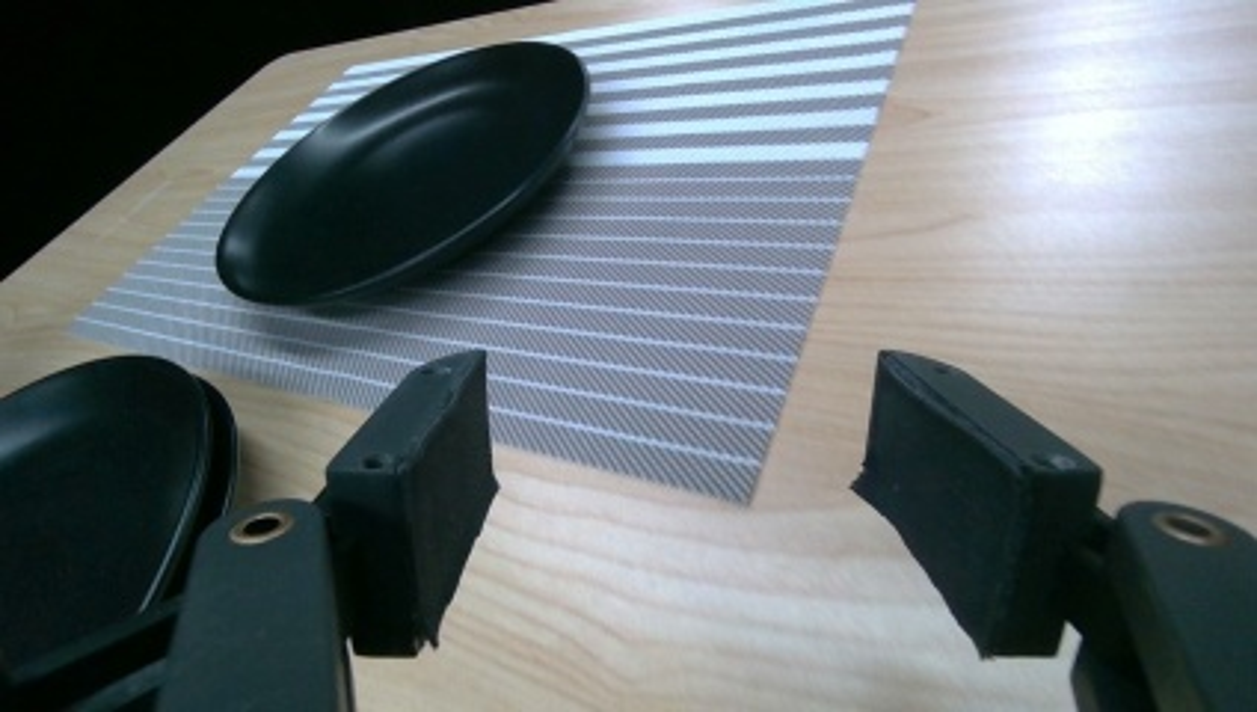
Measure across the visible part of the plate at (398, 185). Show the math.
Physical size ~ 20.2 cm
Opposite edges: (226, 287), (584, 72)
Apparent size = sqrt((584 - 226)**2 + (287 - 72)**2) = 418 px
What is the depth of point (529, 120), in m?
0.348
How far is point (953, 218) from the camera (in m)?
0.216
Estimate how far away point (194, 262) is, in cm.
40.2
